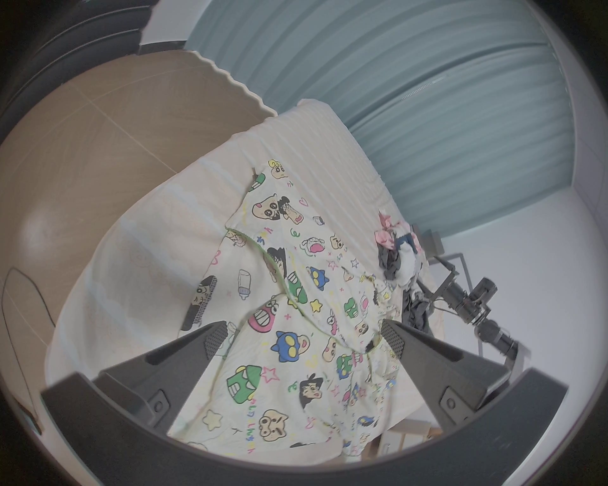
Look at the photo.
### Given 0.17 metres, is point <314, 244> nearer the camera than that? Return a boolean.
false

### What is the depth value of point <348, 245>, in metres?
0.430 metres

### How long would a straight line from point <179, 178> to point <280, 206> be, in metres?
0.175 metres

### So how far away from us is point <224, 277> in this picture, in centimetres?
18.9 centimetres

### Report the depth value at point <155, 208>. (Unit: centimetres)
15.7 centimetres

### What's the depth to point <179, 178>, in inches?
7.6 inches

